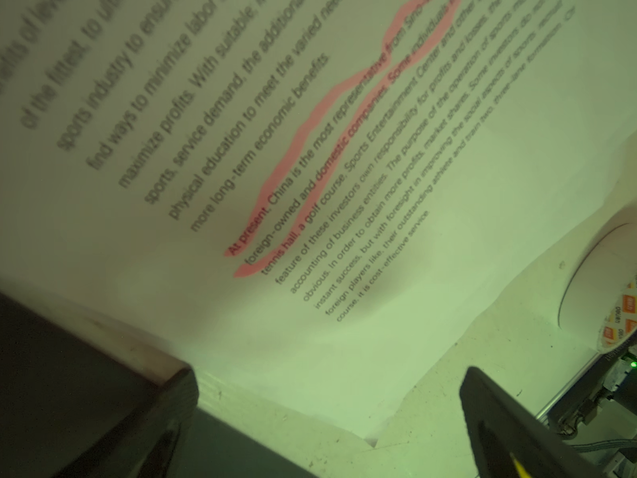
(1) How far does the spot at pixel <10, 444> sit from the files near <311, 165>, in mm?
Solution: 117 mm
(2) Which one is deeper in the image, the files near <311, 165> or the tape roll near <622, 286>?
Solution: the tape roll
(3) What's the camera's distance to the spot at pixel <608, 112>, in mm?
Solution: 130 mm
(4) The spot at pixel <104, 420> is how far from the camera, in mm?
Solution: 89 mm
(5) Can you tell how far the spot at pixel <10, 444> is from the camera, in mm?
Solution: 80 mm
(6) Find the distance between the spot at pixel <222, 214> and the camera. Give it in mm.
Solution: 79 mm
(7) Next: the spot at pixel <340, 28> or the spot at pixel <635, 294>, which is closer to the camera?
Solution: the spot at pixel <340, 28>
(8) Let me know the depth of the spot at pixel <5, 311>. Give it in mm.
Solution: 68 mm
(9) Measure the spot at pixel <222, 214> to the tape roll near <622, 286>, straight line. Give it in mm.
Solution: 243 mm
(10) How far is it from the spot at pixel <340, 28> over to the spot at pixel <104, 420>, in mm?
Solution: 134 mm
